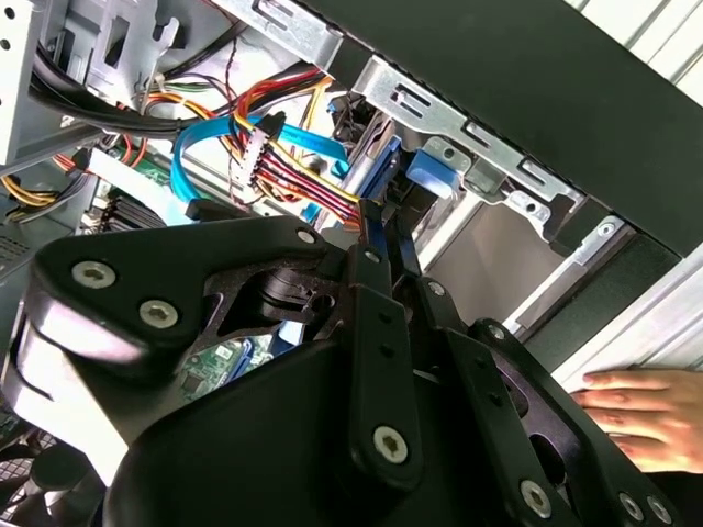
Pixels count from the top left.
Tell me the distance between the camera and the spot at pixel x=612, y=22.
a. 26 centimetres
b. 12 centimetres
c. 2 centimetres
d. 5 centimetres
a.
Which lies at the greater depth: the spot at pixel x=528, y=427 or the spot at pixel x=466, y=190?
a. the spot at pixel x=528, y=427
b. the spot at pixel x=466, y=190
b.
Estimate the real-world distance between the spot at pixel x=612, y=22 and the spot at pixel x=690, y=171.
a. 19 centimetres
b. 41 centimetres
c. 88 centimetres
a.
